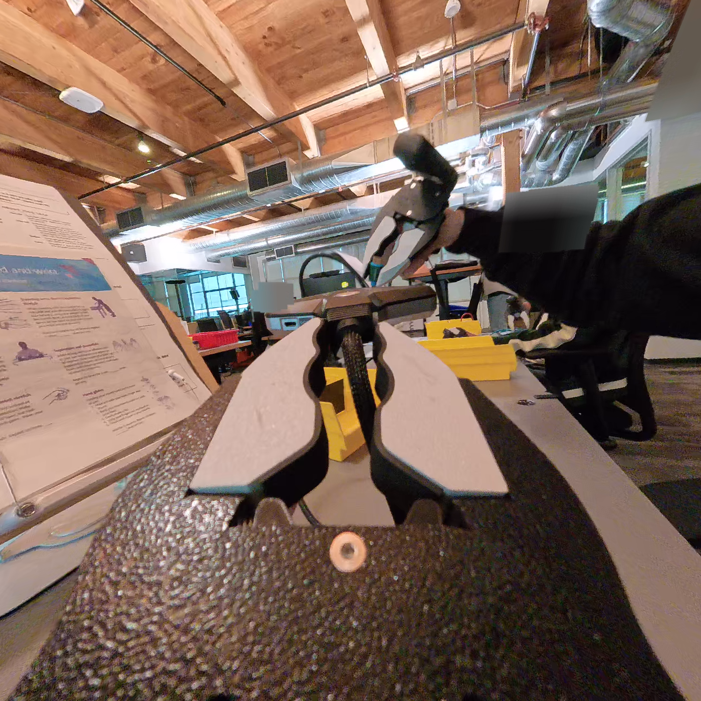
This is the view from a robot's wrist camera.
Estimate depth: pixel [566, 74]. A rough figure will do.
10 ft.
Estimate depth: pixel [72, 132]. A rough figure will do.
12 ft.
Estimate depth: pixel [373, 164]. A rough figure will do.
12 ft.
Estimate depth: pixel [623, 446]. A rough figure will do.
6 ft.
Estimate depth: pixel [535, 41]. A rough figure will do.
8 ft.
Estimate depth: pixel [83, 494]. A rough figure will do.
1 ft.
